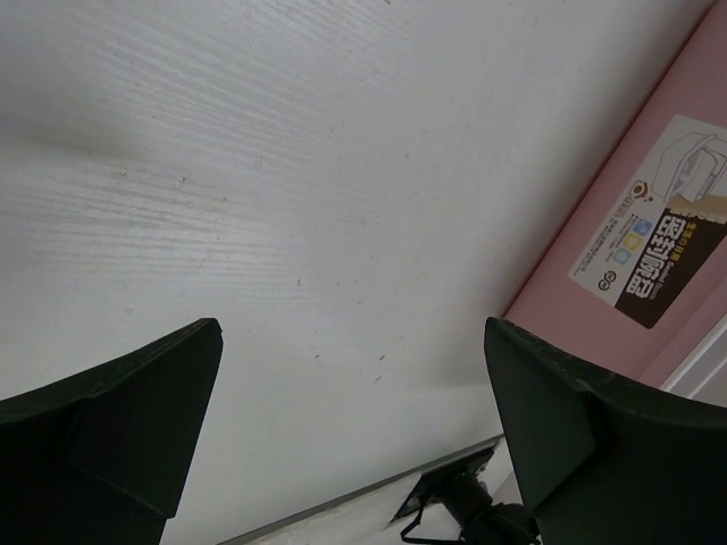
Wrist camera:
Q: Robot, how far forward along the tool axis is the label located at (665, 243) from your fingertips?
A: Something like 15.0 cm.
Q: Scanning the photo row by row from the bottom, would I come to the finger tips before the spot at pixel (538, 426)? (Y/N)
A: N.
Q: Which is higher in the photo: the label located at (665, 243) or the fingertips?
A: The label located at (665, 243) is higher in the photo.
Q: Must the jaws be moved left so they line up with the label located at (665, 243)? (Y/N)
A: N.
